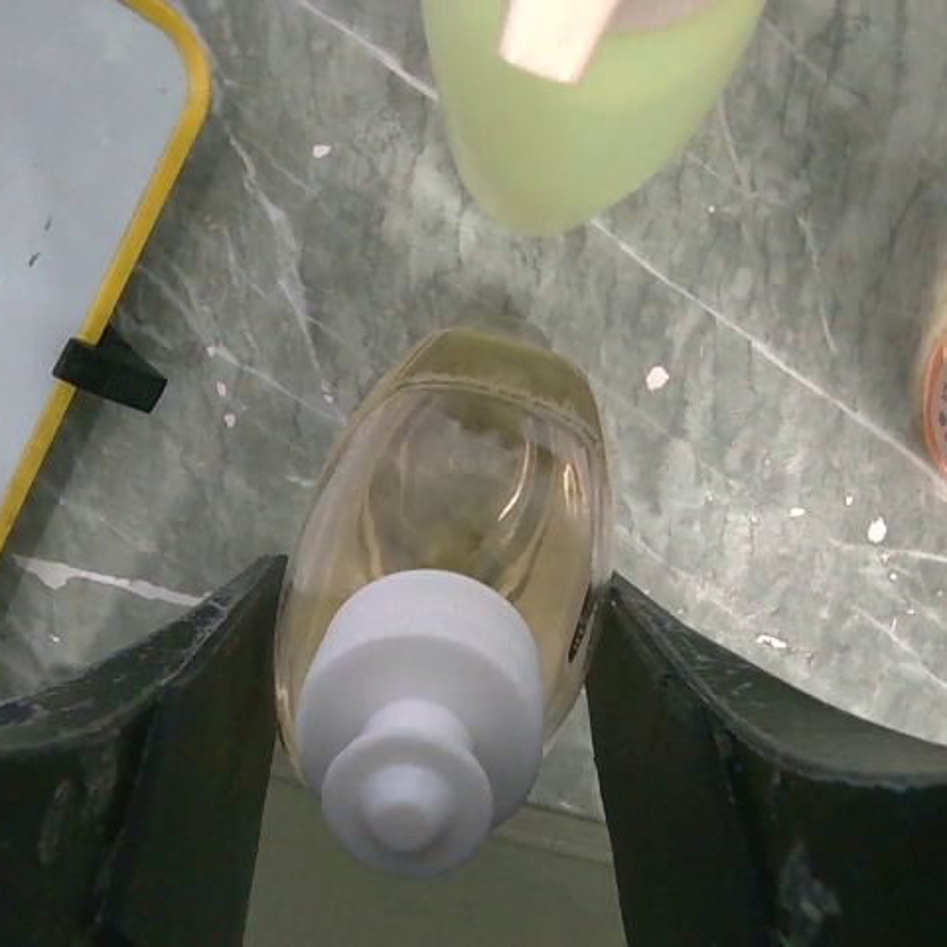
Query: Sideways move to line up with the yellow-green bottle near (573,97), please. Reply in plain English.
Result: Best guess: 1.8 cm right.
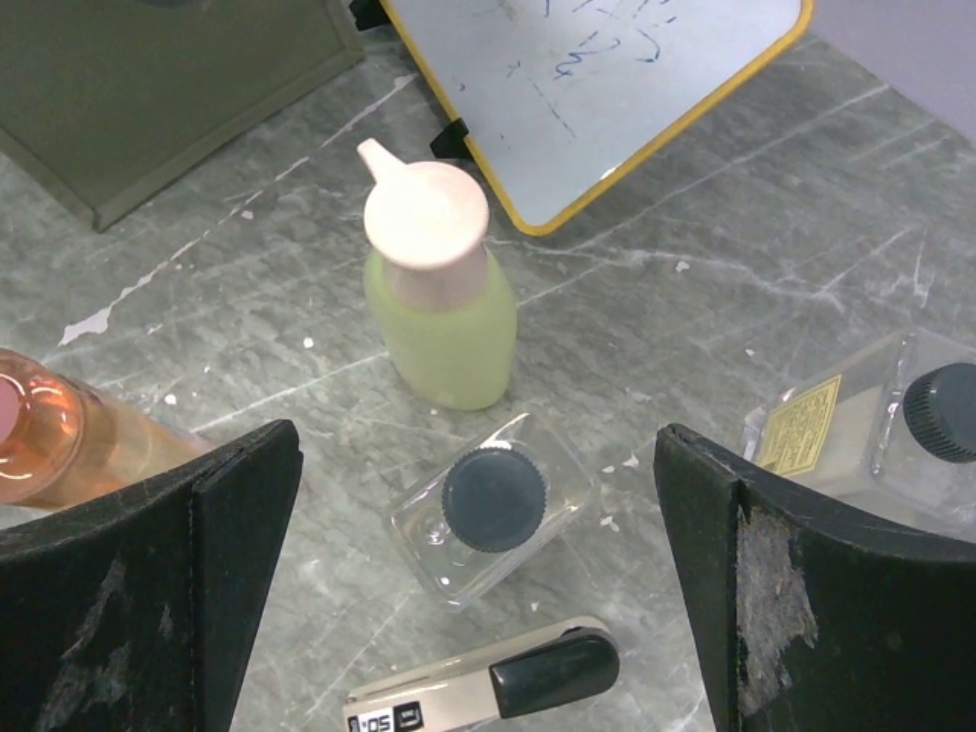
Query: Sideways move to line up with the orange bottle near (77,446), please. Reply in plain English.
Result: Best guess: 15.5 cm left.
